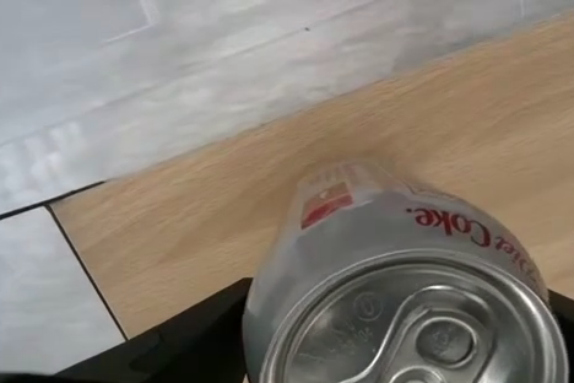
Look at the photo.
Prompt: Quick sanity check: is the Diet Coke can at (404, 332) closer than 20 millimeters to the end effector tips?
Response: No

